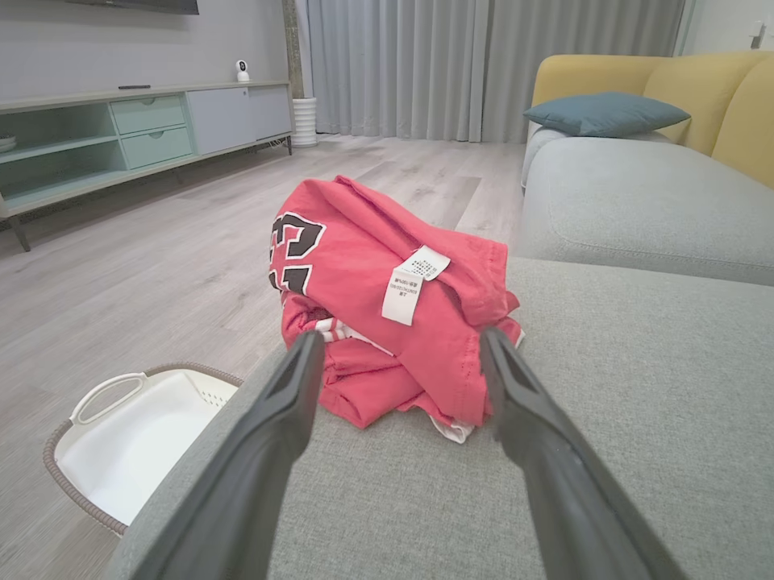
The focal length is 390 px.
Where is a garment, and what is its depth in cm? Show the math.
Location: (399, 305)
Edge pixels: (340, 416), (423, 221)
Size in pixels = √((423 - 340)² + (416 - 221)²) = 212 px
Physical size ≈ 14.9 cm
Depth = focal length × physical size / size in pixels = 390 × 14.9 / 212 = 27.4 cm
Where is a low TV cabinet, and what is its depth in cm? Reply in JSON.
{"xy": [101, 146], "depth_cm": 172.8}
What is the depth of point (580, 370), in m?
0.30
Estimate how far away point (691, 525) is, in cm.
19.9
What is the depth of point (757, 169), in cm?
106.8
